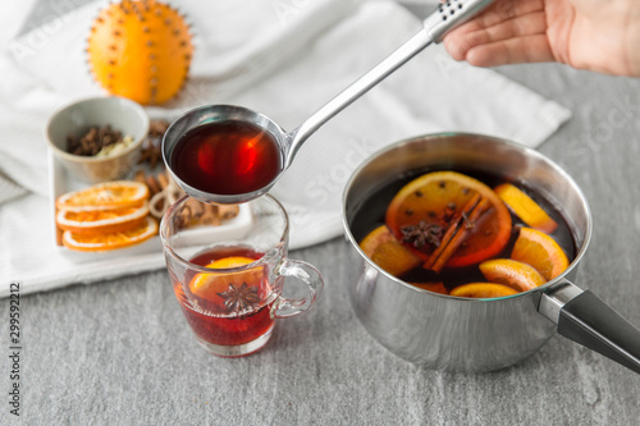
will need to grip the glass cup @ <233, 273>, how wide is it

84 millimeters

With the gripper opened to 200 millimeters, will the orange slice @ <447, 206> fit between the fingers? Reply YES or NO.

YES

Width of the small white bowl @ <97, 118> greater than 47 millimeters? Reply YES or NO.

YES

